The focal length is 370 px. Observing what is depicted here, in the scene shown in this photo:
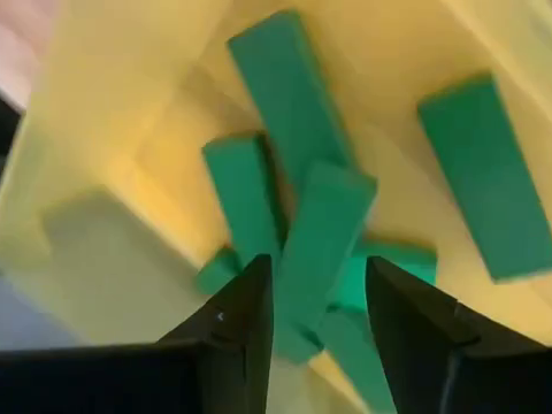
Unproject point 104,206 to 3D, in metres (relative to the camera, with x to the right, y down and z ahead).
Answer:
(-0.088, 0.000, 0.197)

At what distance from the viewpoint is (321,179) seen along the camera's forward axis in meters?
0.130

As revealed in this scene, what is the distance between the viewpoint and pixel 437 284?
0.545 ft

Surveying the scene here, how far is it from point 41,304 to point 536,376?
16.8 cm

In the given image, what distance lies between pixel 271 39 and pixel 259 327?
9.8 centimetres

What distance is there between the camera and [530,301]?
155 millimetres

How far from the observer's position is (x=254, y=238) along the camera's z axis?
16.8cm

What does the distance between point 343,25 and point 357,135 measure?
0.040 meters

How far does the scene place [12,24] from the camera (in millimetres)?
182

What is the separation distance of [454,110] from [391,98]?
0.076ft

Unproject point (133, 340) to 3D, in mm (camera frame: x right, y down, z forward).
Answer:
(-62, 59, 167)

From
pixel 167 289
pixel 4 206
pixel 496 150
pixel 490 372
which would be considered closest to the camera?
pixel 490 372

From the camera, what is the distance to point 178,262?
207 millimetres

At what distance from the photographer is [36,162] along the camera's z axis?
14.8 cm

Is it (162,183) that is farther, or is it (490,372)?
(162,183)

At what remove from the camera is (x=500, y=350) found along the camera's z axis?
5.7cm

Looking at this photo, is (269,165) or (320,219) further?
(269,165)
